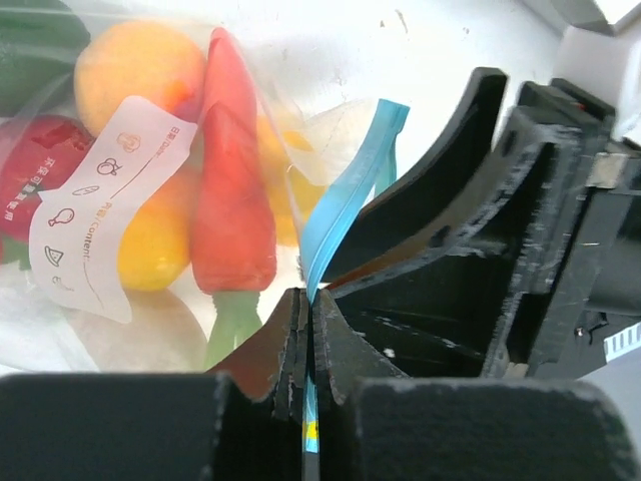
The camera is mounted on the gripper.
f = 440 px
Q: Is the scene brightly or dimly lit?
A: Brightly lit
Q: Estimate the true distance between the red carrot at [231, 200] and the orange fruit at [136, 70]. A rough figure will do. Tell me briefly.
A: Close to 9 cm.
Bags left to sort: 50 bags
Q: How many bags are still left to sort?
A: 50 bags
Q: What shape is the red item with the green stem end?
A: It is long and tapers to a narrow, rounded tip.
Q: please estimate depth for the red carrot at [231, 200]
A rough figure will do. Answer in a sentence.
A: Its depth is about 22 cm.
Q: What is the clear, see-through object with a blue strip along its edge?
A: A plastic zip bag
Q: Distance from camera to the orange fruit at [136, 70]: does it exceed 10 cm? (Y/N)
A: Y
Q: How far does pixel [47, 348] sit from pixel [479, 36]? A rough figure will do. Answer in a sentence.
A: I get 41 cm.
